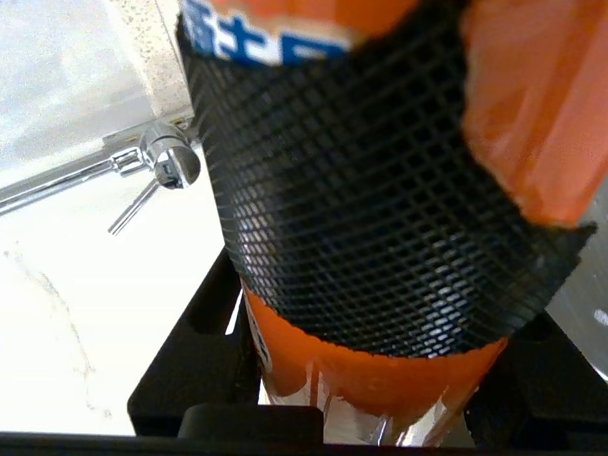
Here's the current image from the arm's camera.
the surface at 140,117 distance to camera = 45.9 centimetres.
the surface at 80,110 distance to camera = 43.9 centimetres.
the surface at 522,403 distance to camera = 7.5 centimetres.
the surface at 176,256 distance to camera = 57.5 centimetres.
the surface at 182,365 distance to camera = 8.2 centimetres.
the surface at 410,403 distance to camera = 7.9 centimetres.
